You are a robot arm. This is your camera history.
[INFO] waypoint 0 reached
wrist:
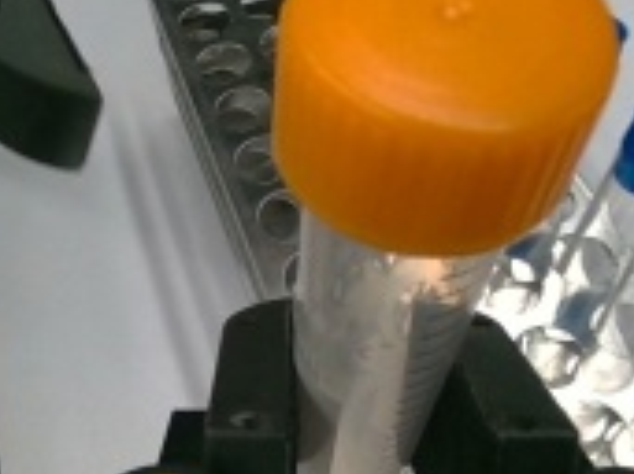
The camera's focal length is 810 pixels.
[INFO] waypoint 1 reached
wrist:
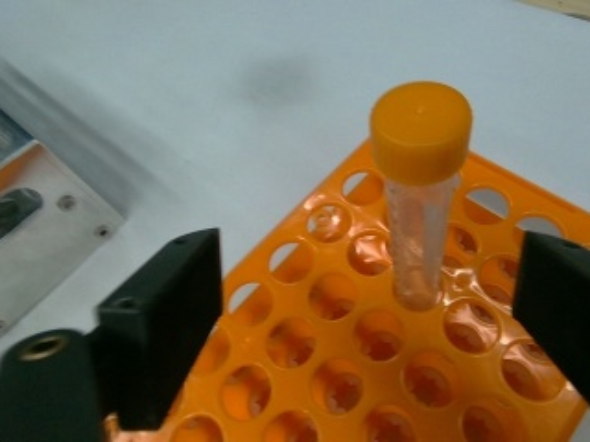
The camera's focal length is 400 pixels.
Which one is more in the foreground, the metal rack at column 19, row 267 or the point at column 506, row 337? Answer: point at column 506, row 337
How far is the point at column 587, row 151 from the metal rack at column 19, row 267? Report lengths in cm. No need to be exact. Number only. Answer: 31
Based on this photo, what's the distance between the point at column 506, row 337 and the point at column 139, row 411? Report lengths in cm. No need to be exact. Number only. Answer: 11
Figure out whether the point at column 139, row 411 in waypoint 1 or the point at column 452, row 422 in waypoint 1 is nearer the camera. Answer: point at column 139, row 411 in waypoint 1
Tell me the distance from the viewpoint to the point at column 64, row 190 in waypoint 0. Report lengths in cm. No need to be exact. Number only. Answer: 34
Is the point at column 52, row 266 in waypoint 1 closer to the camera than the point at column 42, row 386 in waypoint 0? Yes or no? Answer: yes
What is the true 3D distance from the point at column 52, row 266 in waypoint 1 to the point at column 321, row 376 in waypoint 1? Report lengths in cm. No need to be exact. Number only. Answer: 17
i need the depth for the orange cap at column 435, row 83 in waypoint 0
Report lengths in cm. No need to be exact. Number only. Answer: 4
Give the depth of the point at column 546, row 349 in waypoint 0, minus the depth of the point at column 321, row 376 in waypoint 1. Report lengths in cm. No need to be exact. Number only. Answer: 7
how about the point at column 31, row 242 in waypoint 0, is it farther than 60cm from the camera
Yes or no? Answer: no
